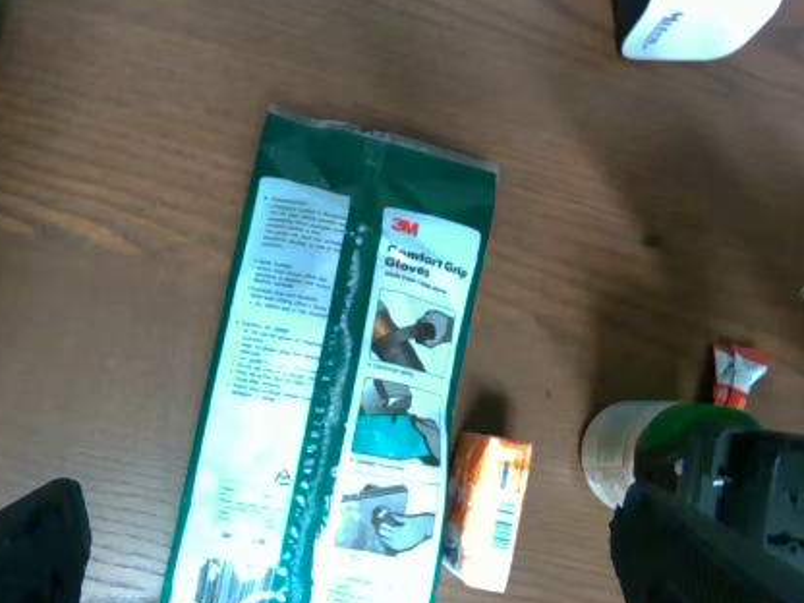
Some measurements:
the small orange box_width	3.4 centimeters
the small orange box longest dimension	7.5 centimeters
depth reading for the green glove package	31.1 centimeters
